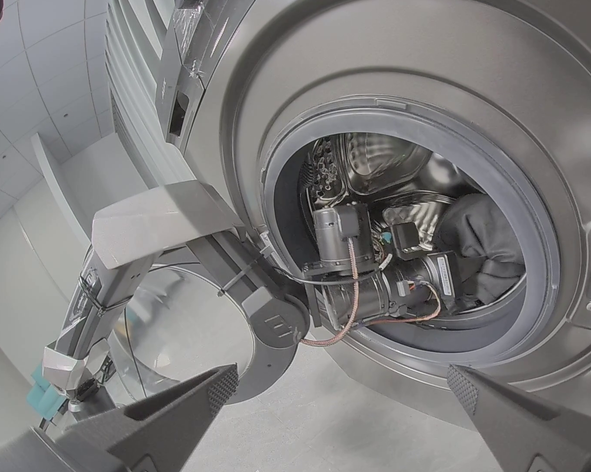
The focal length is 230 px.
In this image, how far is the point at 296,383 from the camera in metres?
0.708

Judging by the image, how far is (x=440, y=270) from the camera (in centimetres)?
20.2

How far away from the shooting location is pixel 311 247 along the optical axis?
0.346 meters

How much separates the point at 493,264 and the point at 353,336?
0.265m

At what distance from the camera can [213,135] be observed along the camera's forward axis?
26.8cm

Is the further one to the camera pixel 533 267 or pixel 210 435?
pixel 210 435

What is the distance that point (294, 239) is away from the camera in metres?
0.324

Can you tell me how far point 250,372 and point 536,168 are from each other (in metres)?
0.502

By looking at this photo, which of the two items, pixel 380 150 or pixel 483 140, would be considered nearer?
pixel 483 140

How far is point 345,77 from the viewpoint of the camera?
126 millimetres

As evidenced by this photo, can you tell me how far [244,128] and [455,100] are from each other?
0.201 metres

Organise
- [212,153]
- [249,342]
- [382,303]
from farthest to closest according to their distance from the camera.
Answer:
[249,342] → [212,153] → [382,303]

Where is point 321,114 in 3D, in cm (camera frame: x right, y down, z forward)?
(1.6, -8.8, 15.3)

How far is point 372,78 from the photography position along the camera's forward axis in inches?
4.53

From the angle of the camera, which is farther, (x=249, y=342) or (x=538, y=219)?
(x=249, y=342)

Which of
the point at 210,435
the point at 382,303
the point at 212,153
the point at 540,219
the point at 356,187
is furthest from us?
the point at 210,435

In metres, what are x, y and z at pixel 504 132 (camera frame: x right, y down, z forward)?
(0.102, -0.057, 0.078)

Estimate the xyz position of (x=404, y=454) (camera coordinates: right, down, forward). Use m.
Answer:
(0.220, 0.491, 0.323)

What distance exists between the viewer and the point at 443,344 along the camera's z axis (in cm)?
23.3

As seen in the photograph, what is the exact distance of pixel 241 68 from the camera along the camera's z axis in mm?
170

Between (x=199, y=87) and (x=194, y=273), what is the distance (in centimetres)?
26.0

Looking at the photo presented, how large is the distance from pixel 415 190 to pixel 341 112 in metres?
0.364

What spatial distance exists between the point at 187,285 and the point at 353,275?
0.930 feet
